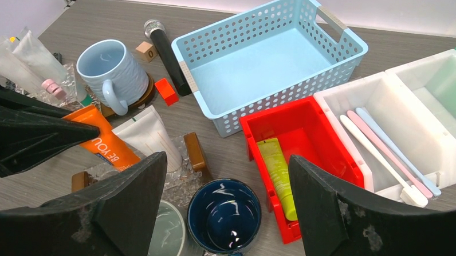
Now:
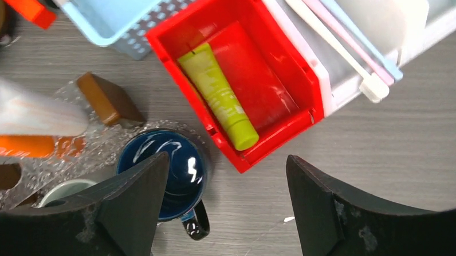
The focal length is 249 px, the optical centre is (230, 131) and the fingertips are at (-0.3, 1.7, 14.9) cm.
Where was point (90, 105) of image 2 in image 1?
[187, 153]
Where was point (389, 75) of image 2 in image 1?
[428, 190]
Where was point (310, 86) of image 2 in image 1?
[356, 179]
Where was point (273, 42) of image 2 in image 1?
[329, 143]
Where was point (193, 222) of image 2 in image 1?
out of view
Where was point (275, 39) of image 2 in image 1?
[331, 140]
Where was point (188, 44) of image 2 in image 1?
[262, 135]
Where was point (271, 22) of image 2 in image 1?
[329, 128]
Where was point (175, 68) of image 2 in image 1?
[255, 145]
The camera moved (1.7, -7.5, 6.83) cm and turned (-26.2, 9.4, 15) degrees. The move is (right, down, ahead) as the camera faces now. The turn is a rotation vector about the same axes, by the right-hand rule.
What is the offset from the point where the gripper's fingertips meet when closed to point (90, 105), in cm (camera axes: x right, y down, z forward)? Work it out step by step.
Match in image 1: (187, 153)
Lens distortion: small
Corrected for the turn = (187, 153) rotated by (26.2, -9.4, -15) degrees = (131, 52)
Disparity in y = 52 - 105 = -53 px
Pixels from centre = 52 - 131 = -79 px
Depth = (focal length * move down - pixels from centre * move ahead) / disparity = (249 * (-7.5) - (-79) * 6.83) / (-53) = (-1867.5 - (-539.57)) / (-53) = -1327.93 / (-53) = 25.1 cm
Right of the camera: about -14.3 cm
Down from the camera: about -2.7 cm
From the fingertips = (right, down, depth) - fingertips = (-14.3, -2.7, 25.1) - (-0.3, 1.7, 14.9) = (-14.0, -4.4, 10.2) cm
Between the fingers? no
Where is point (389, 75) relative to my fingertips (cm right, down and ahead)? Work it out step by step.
Match in image 1: (428, 190)
Lens distortion: small
Corrected for the turn = (428, 190) rotated by (26.2, -9.4, -15) degrees = (368, 30)
Disparity in y = 30 - 75 = -45 px
Pixels from centre = 30 - 131 = -101 px
Depth = (focal length * move down - pixels from centre * move ahead) / disparity = (249 * (-7.5) - (-101) * 6.83) / (-45) = (-1867.5 - (-689.83)) / (-45) = -1177.67 / (-45) = 26.2 cm
Right of the camera: about 17.0 cm
Down from the camera: about -6.1 cm
From the fingertips = (right, down, depth) - fingertips = (17.0, -6.1, 26.2) - (-0.3, 1.7, 14.9) = (17.3, -7.8, 11.3) cm
Between the fingers? no
